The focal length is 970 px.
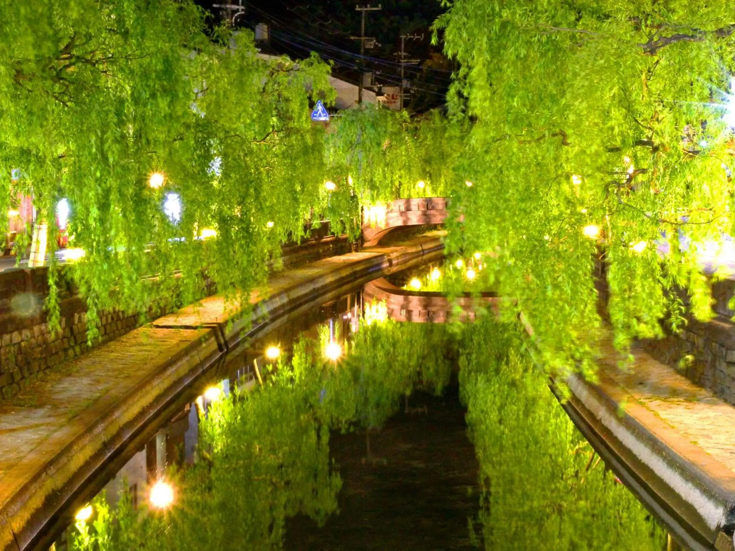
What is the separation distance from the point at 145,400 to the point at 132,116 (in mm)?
3920

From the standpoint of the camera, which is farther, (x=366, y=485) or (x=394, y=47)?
(x=394, y=47)

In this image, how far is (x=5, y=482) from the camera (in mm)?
8427

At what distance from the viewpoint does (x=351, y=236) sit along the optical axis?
117 ft

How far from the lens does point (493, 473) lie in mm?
11421

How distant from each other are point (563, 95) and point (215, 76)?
708 cm

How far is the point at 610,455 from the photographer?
11413 millimetres

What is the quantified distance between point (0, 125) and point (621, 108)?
6382mm

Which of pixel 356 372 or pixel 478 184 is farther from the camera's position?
pixel 356 372

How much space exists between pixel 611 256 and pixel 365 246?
102 feet

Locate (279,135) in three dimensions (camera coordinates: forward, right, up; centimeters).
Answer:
(2182, -198, 314)

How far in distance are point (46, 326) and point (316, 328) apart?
999 cm

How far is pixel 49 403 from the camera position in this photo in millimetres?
11622

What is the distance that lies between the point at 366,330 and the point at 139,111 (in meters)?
12.2

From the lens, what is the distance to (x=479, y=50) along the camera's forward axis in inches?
464

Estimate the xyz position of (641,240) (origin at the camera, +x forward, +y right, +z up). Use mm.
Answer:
(10560, 2982, 383)

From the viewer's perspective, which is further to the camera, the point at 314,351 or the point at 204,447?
the point at 314,351

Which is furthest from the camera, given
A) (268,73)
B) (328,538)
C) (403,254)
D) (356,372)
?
(403,254)

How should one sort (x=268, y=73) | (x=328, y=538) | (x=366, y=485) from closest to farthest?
(x=328, y=538) < (x=366, y=485) < (x=268, y=73)

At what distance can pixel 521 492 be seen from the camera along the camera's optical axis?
35.0ft

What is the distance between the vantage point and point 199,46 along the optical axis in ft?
46.7

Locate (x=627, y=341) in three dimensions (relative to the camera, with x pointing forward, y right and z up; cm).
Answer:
(1157, 311, -79)

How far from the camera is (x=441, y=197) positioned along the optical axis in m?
42.6
